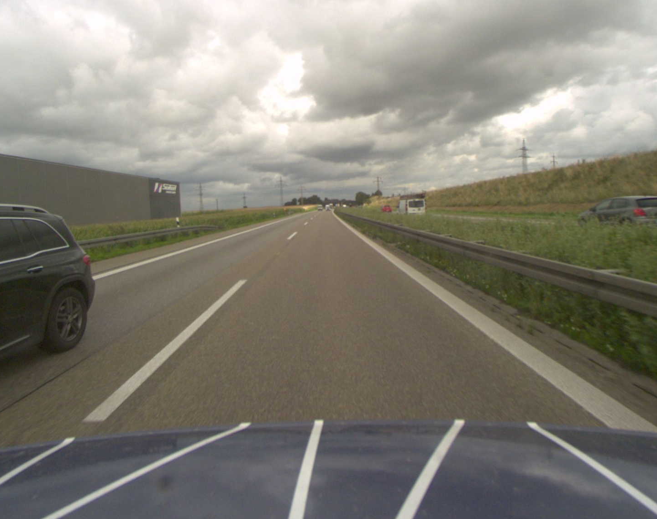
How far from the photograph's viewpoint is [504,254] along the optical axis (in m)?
8.05

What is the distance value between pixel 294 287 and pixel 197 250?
9897 millimetres

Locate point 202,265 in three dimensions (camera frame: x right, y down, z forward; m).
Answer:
(-3.83, 0.16, 12.67)

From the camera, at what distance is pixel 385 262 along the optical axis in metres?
12.2

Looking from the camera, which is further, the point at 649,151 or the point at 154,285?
the point at 649,151

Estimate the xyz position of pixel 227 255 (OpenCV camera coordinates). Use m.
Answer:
(-3.70, -0.17, 15.17)

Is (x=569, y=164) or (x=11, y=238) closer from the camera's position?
(x=11, y=238)

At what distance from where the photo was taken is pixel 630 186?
32083 mm

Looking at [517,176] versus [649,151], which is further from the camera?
[517,176]

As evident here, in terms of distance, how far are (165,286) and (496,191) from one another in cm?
5864

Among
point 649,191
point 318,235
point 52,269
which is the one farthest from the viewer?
point 649,191

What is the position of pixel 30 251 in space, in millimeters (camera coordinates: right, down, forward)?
(-3234, -93, 4456)

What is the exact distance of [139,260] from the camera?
48.9 feet

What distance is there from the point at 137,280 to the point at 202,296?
126 inches

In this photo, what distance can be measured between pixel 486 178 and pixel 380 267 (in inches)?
2678

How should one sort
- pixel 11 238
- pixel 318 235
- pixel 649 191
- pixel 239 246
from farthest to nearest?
pixel 649 191
pixel 318 235
pixel 239 246
pixel 11 238

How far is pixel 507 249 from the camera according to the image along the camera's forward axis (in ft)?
26.8

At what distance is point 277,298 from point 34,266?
165 inches

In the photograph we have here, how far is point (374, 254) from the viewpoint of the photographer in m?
14.1

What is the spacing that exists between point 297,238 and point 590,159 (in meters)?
39.8

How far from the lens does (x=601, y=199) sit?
34.3 m

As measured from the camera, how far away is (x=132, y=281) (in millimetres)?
10361

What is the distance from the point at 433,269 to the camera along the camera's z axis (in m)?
10.5
